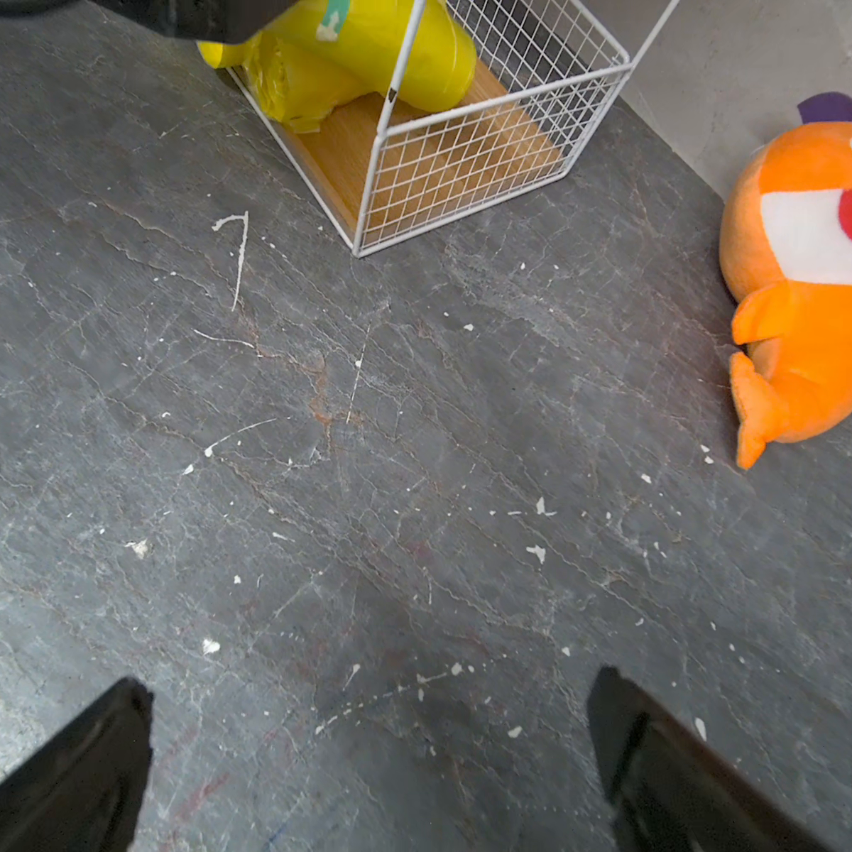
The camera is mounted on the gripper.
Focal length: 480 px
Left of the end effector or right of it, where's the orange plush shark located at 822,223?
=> right
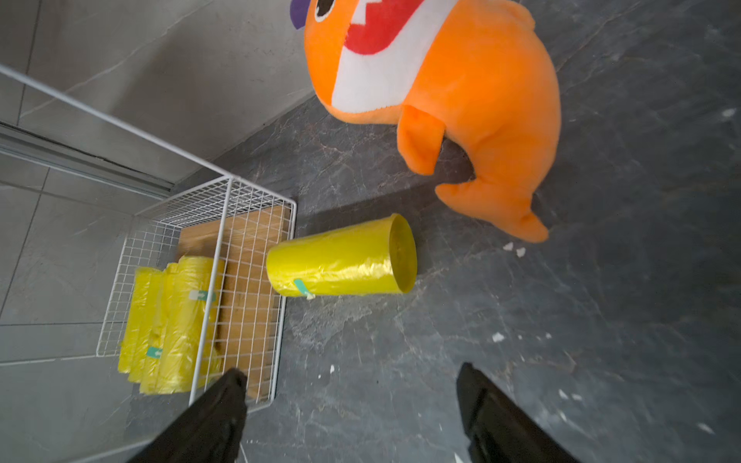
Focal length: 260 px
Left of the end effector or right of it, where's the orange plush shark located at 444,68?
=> right
